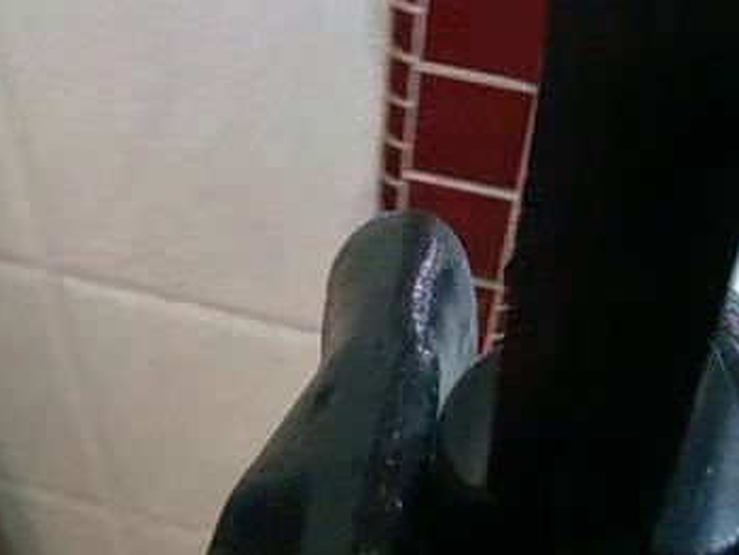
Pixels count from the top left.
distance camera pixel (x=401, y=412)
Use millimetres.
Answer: Maybe 66 millimetres.
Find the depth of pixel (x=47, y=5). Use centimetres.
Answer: I'd estimate 37.3 centimetres.
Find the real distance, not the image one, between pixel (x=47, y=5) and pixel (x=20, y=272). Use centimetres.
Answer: Roughly 17.6 centimetres.
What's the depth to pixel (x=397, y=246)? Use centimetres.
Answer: Close to 9.1 centimetres.
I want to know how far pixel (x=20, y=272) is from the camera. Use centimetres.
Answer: Around 49.8 centimetres.
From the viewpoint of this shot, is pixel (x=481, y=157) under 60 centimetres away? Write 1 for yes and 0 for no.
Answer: 1
